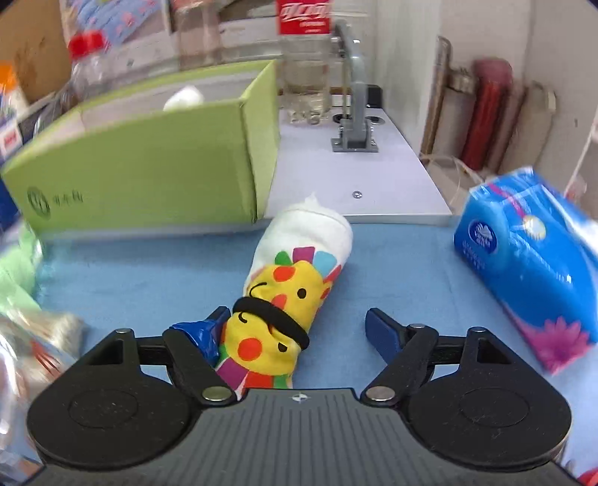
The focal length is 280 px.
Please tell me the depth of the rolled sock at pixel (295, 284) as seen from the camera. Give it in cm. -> approx. 11.7 cm
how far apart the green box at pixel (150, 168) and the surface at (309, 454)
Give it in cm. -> approx. 17.2 cm
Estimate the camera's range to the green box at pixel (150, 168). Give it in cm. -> approx. 15.4 cm
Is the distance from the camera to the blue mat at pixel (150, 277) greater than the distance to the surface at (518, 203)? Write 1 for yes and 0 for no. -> 1
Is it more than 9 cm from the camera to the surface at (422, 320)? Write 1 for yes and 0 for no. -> 1
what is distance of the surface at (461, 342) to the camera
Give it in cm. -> approx. 7.9 cm
